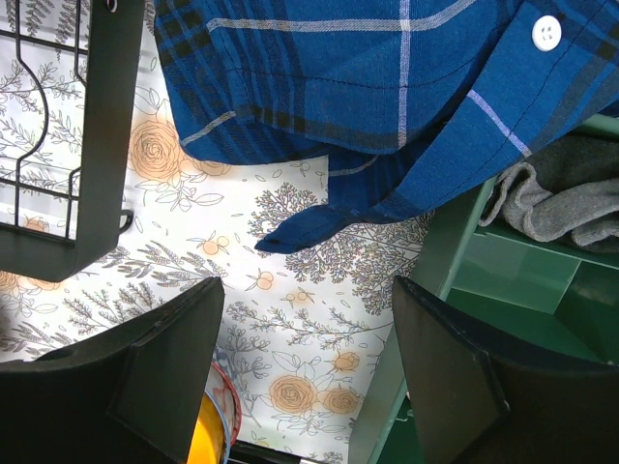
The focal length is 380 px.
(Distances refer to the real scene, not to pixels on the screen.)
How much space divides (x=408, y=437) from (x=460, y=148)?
0.241m

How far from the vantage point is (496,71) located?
0.138 m

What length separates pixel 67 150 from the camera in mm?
264

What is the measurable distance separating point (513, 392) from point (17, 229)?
1.041 ft

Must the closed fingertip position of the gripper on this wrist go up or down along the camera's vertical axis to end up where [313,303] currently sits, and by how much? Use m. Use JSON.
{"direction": "down", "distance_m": 0.031}

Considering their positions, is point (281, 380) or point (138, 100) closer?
point (138, 100)

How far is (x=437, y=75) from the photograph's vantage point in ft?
0.419

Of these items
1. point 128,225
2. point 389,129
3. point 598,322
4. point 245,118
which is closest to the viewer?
point 389,129

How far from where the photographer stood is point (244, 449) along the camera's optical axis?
341 millimetres

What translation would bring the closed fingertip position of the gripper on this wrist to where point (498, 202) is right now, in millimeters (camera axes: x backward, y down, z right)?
(-35, -36, 93)

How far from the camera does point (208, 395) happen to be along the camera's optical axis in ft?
0.737

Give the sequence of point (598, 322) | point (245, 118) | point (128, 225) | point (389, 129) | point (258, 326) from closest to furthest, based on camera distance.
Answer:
point (389, 129)
point (245, 118)
point (598, 322)
point (128, 225)
point (258, 326)

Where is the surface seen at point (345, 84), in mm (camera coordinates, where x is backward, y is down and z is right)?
(-138, -55, 13)

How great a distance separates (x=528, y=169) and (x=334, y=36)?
0.372 ft

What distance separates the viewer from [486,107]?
139 mm

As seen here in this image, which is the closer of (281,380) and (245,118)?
(245,118)

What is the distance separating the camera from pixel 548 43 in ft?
0.470

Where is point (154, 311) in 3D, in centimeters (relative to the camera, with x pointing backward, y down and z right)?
(-10.5, 2.1, -4.3)

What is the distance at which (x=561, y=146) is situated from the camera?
0.604 ft

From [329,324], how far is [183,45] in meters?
0.209

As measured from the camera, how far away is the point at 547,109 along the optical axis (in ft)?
0.473

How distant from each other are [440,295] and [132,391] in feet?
0.491

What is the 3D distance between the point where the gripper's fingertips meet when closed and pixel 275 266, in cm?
13.4

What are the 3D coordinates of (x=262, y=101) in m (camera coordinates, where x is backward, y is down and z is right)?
(-0.172, -0.061, -0.021)

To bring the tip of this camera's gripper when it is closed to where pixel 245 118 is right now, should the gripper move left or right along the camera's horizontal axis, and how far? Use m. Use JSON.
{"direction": "left", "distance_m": 0.030}

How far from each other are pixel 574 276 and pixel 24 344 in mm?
437
